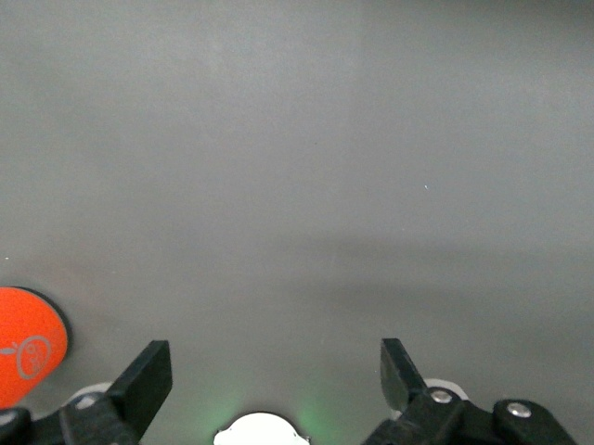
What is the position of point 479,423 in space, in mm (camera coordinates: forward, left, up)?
(101, -51, -56)

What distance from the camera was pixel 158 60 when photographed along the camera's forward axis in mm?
542

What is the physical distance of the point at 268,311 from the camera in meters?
0.640

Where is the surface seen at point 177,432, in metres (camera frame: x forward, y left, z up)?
(0.708, 0.242, -0.409)

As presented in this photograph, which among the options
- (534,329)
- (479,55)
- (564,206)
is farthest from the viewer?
(534,329)

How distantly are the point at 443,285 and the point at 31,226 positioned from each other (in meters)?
0.716

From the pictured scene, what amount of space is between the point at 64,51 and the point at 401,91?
516mm

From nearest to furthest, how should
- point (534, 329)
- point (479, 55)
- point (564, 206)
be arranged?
point (479, 55) → point (564, 206) → point (534, 329)

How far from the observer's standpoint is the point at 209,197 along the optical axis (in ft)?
1.941

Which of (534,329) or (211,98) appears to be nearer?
(211,98)

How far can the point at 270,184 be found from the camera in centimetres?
58.5

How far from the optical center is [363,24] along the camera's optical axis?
527mm

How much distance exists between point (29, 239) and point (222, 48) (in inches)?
18.19

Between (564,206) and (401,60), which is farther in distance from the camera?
(564,206)

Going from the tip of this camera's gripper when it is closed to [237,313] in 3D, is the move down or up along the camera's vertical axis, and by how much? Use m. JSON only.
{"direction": "down", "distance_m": 0.094}

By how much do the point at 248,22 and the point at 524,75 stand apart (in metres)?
0.423

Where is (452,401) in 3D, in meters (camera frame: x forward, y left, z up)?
(0.102, -0.043, -0.050)

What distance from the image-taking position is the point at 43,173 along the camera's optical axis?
0.587 metres

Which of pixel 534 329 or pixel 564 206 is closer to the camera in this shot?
pixel 564 206

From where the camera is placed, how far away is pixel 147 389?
129 millimetres

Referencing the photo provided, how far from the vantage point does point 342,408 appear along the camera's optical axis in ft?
2.253

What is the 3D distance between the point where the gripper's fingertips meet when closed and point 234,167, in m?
0.454

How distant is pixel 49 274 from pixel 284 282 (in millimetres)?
417

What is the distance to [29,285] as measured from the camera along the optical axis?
63.6 cm

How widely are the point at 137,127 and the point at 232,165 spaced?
6.30 inches

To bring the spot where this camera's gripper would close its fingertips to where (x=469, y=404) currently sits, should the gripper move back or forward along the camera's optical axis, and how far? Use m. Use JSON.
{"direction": "back", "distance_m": 0.052}

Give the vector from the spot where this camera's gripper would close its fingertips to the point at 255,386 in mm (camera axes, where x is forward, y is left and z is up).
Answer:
(514, 73, -240)
